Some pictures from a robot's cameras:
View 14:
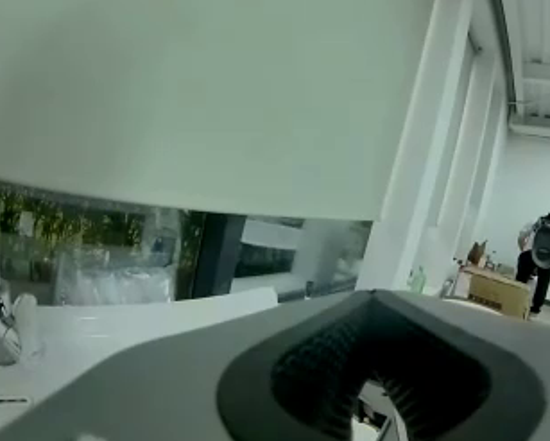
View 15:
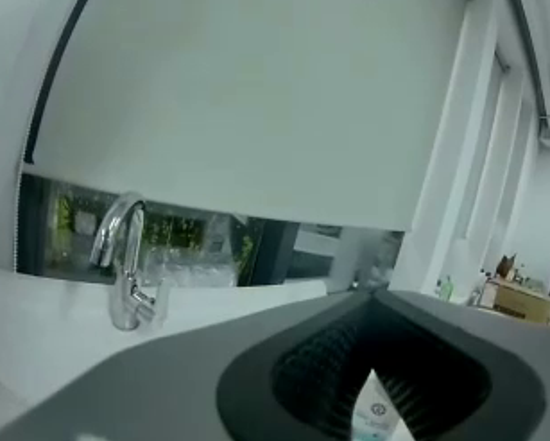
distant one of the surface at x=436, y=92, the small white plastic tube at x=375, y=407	the surface at x=436, y=92
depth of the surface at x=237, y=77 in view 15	0.65 m
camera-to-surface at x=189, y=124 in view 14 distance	0.59 m
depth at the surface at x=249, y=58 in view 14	0.60 m
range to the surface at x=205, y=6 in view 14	0.49 m
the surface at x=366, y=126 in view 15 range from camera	0.93 m
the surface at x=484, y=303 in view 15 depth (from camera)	1.68 m
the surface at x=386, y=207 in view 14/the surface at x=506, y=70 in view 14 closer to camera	the surface at x=386, y=207 in view 14
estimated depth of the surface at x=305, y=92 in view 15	0.76 m
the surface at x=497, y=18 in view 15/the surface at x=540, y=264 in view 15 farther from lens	the surface at x=540, y=264 in view 15
